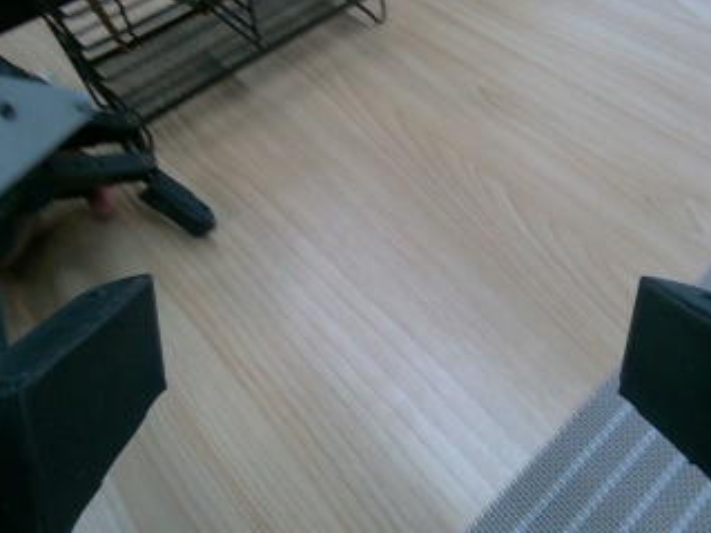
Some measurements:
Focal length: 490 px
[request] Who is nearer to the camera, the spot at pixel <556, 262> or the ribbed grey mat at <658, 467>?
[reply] the ribbed grey mat at <658, 467>
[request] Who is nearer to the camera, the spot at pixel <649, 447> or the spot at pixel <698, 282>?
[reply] the spot at pixel <649, 447>
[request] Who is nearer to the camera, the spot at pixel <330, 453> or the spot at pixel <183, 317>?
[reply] the spot at pixel <330, 453>
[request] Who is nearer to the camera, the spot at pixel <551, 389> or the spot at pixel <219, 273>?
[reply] the spot at pixel <551, 389>
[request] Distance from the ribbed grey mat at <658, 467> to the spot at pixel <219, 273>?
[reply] 8.6 inches
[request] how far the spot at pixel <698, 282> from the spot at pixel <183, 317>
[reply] 10.1 inches
